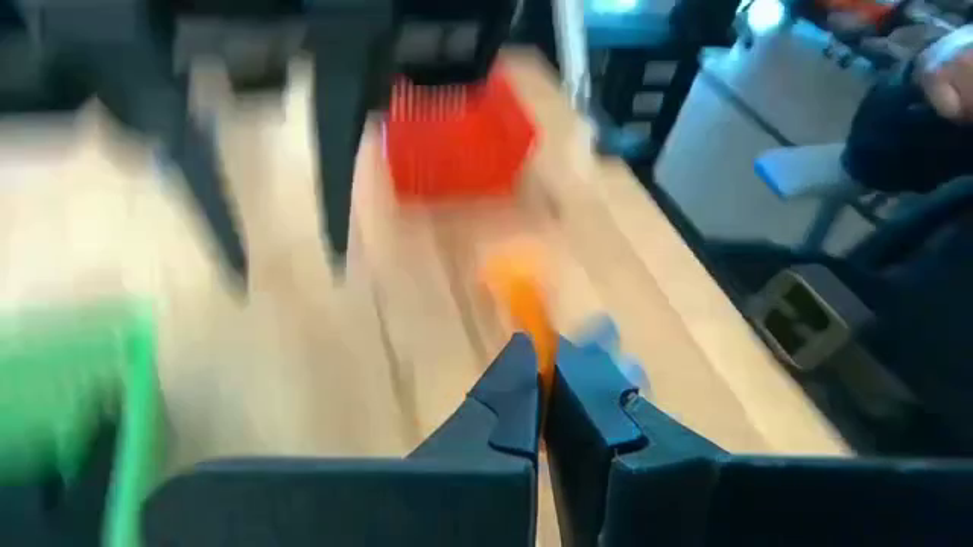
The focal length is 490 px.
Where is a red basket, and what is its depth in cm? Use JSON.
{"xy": [458, 128], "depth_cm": 42.9}
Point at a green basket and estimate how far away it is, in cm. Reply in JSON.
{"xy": [79, 379], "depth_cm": 22.0}
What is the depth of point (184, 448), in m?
0.227
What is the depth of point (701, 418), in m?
0.274
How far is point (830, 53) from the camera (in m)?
2.823
